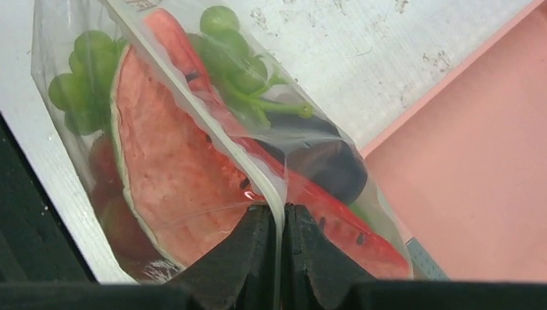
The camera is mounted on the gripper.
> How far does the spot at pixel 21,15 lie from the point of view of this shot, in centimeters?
around 36.6 centimeters
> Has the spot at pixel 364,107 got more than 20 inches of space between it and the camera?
no
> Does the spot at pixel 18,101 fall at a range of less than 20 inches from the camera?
yes
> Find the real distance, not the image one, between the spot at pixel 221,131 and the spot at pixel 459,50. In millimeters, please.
around 327 millimeters
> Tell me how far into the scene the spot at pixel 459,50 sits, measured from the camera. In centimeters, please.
around 39.3 centimeters
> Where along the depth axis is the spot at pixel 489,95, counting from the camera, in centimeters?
around 38.5 centimeters
